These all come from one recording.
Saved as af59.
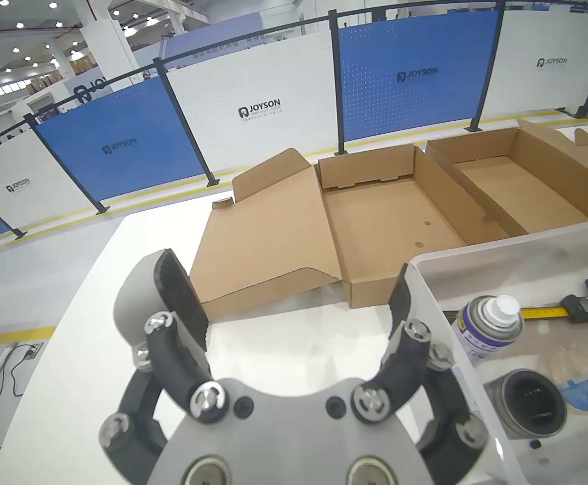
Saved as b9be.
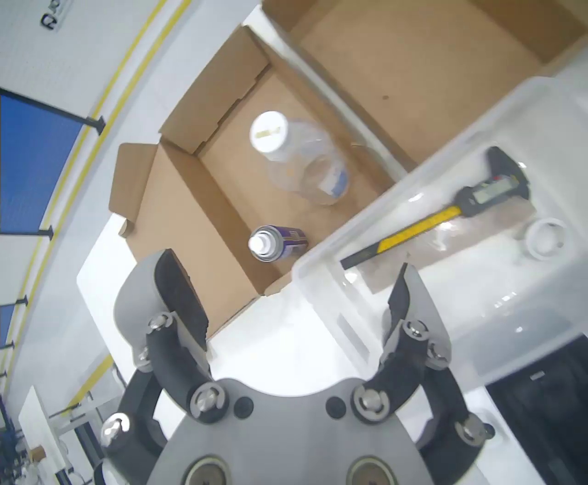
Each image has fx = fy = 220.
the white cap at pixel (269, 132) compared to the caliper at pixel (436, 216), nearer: the white cap
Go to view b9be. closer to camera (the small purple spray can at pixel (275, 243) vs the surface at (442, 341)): the surface at (442, 341)
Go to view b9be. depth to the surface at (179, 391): 6.6 centimetres
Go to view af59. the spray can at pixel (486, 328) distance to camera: 17.3 centimetres
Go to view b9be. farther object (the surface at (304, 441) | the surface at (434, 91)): the surface at (434, 91)
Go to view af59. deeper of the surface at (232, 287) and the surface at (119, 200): the surface at (119, 200)
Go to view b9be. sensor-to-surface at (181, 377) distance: 6.8 centimetres
